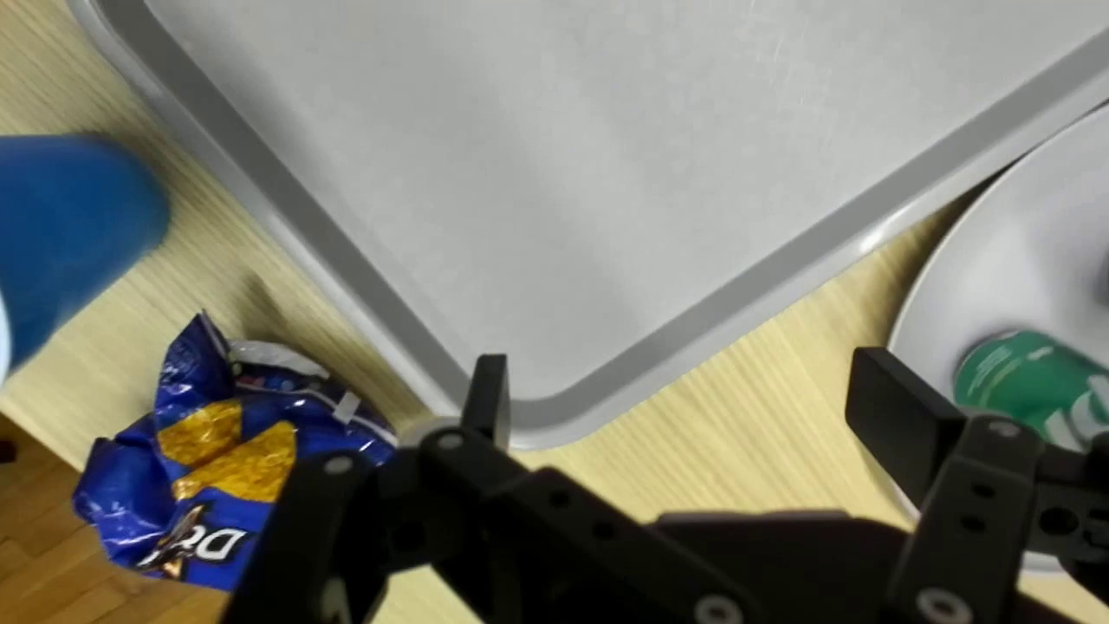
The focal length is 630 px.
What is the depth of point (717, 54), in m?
0.265
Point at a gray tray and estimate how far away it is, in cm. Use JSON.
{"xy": [564, 180], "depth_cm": 28.0}
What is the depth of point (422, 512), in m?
0.109
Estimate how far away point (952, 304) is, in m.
0.309
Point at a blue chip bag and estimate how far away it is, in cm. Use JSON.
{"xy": [178, 488], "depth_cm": 25.2}
